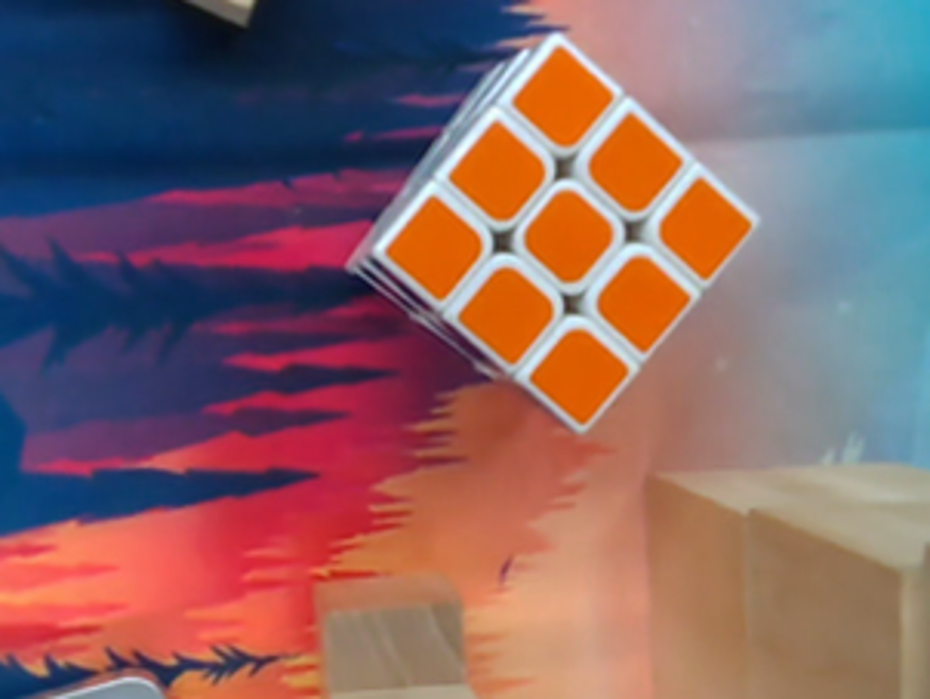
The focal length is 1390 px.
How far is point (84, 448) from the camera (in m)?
0.309
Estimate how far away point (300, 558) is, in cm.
31.8
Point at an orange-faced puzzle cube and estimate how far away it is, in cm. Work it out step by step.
Position in the image: (562, 232)
Opposite edges: (461, 350), (650, 115)
Apparent span = √((650 - 461)² + (350 - 115)²) = 302 px
Actual span ≈ 5.7 cm
Depth = focal length · actual span / apparent span = 1390 · 5.7 / 302 = 26.2 cm
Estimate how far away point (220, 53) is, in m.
0.306
